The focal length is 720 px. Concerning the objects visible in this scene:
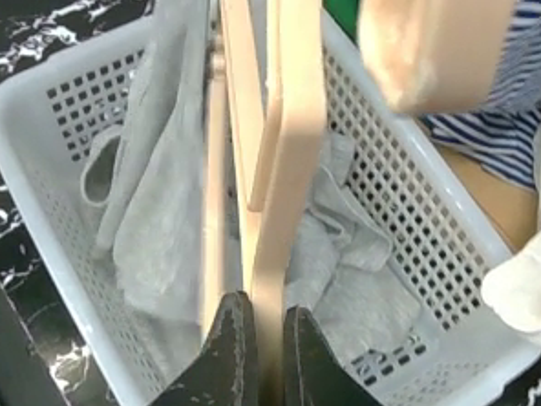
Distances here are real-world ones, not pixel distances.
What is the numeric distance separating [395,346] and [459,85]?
50.2 cm

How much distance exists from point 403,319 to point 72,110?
11.52 inches

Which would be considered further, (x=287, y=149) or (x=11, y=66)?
(x=11, y=66)

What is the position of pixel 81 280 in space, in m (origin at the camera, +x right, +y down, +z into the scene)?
(-0.118, 0.049, 0.448)

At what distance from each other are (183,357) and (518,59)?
29.1cm

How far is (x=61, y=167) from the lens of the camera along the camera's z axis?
55.4cm

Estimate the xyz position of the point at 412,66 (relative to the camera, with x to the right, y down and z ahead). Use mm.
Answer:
(10, -10, 52)

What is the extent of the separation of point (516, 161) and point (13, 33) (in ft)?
1.492

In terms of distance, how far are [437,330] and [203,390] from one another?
0.474 meters

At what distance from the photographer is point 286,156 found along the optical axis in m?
0.103

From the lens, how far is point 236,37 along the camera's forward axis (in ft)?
0.609

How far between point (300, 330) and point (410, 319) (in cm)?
43.7

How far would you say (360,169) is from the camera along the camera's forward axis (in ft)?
1.820

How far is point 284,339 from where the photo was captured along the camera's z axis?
0.120 metres

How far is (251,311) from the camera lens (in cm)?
13.1

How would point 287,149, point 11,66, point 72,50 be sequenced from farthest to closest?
point 11,66 → point 72,50 → point 287,149

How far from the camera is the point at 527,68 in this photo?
435 mm

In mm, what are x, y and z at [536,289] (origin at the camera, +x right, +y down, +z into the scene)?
(147, 48, 390)

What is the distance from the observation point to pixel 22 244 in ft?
1.835

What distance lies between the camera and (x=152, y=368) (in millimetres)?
490

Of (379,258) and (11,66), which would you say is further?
(11,66)

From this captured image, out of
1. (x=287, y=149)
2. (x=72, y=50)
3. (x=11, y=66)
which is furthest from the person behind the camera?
(x=11, y=66)
